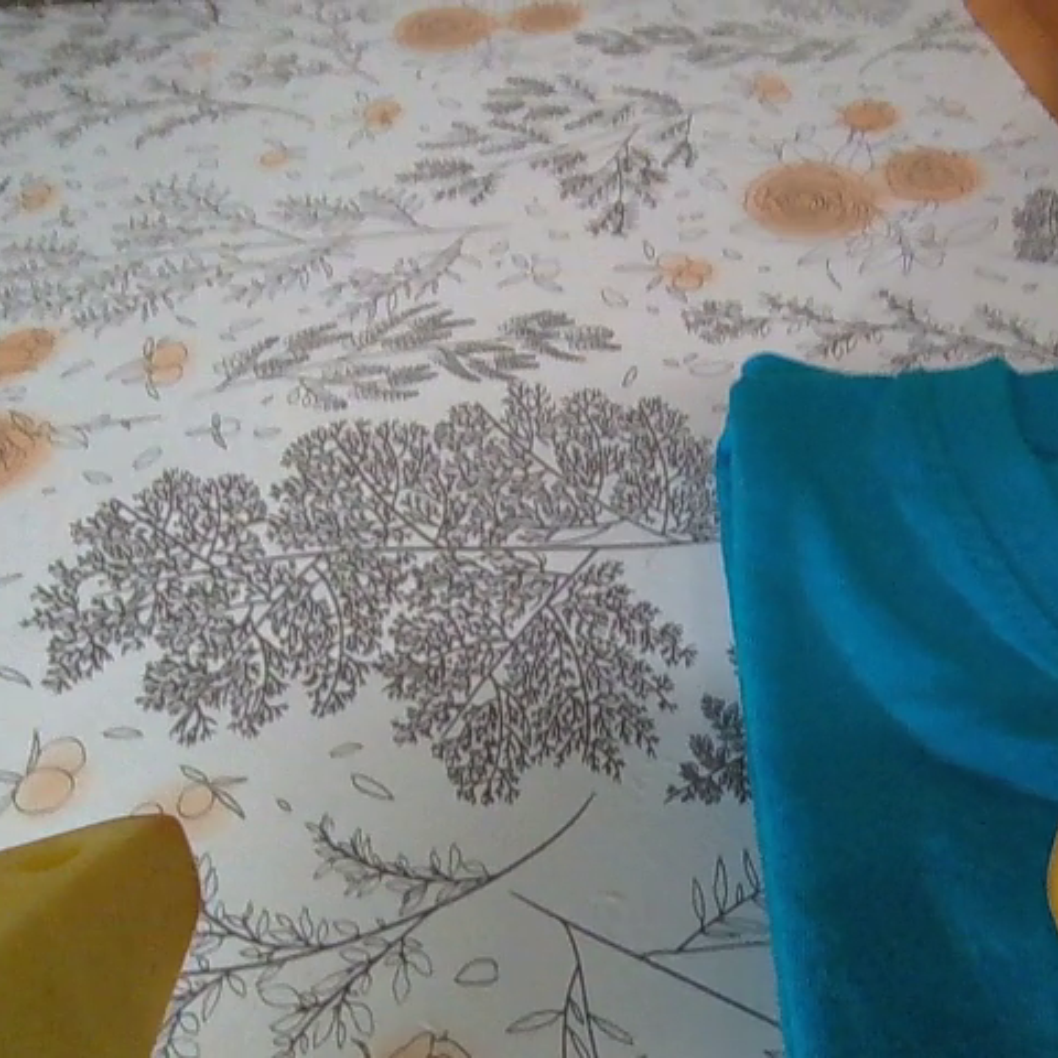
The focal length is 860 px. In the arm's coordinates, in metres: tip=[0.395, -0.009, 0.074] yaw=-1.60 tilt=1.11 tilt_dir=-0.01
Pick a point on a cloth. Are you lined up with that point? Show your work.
Cloth: pixel (1019, 594)
Spot straight below the gripper: (636, 972)
Error right in the image ≈ 0.077 m
Error up in the image ≈ 0.062 m
Image right, in the arm's axes = (cos(yaw), sin(yaw)) = (cos(-1.60), sin(-1.60)) = (-0.029, -1.000)
Image up, in the arm's axes = (-sin(yaw), cos(yaw)) = (1.000, -0.029)
Move = error right × image right + error up × image up = 0.077 × (-0.029, -1.000) + 0.062 × (1.000, -0.029) = (0.060, -0.079) m
Goal = tip + move = (0.395, -0.009) + (0.060, -0.079) = (0.455, -0.088) m
Length of the move = √(0.060² + (-0.079)²) = 0.099 m
Lined up (within 0.02 m)? 0.099 ≥ 0.02, so no
